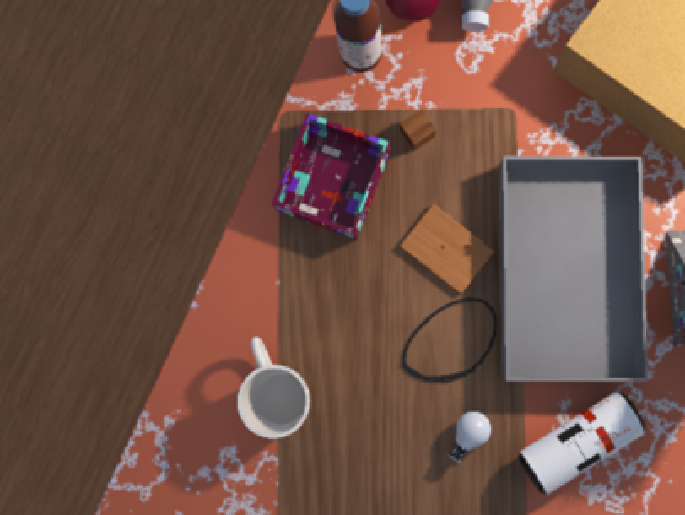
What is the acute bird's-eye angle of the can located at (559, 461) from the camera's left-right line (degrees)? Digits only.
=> 31
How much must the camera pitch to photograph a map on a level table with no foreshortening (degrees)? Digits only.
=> 8
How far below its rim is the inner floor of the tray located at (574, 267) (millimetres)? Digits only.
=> 40
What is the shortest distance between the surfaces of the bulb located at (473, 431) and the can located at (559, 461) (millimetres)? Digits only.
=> 36
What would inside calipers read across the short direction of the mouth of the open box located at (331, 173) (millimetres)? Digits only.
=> 89
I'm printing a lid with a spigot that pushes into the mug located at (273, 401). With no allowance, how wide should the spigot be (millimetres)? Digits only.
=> 69
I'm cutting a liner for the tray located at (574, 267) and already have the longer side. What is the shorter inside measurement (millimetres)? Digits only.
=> 147
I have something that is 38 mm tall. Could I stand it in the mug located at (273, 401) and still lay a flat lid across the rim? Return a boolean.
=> True
